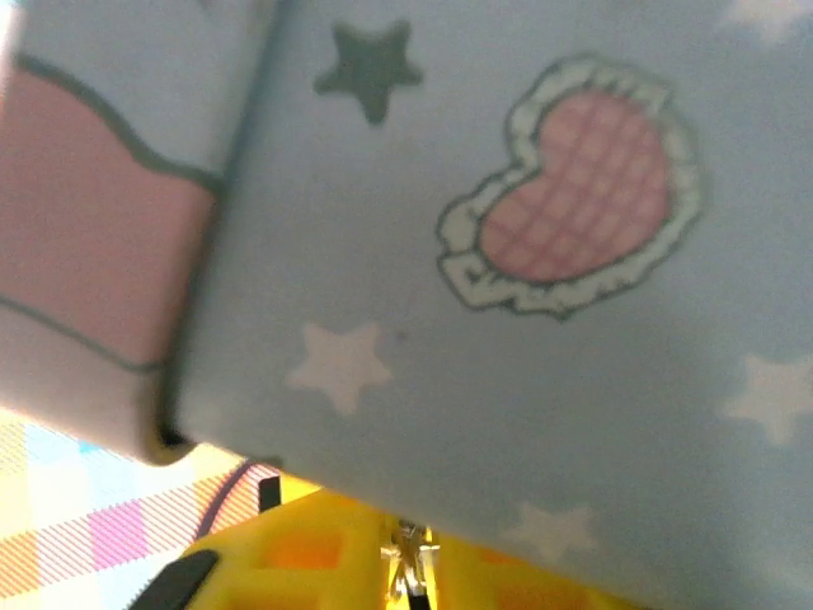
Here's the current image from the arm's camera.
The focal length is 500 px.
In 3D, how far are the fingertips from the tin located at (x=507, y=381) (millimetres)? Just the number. 51
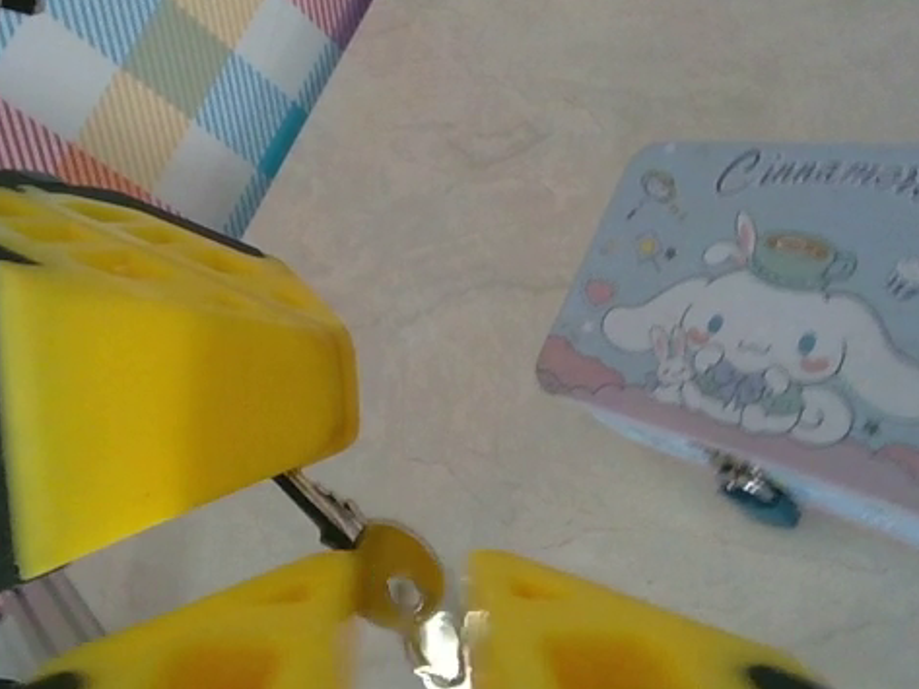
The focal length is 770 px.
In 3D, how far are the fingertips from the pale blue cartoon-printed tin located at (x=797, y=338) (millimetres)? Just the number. 229
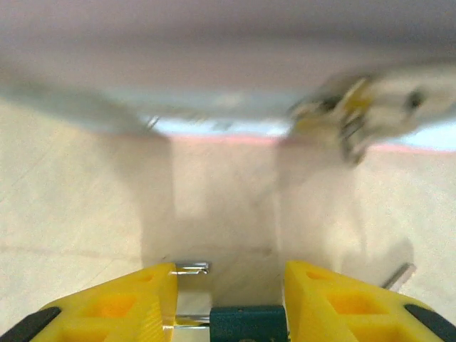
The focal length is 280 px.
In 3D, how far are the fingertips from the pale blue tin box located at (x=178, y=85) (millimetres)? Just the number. 69
